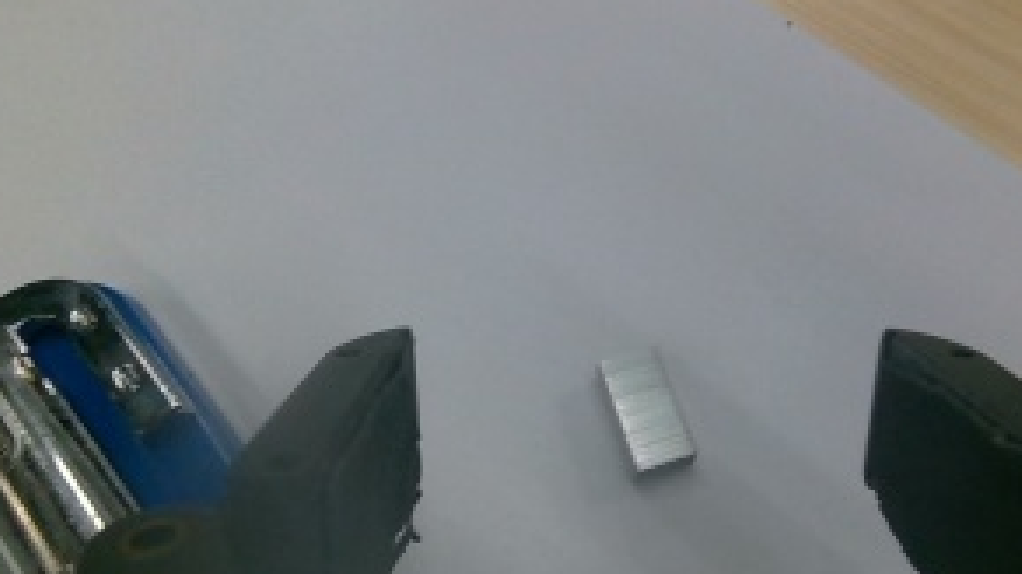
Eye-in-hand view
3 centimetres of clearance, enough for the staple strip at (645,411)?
Yes.
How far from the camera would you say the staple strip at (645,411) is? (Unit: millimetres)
149
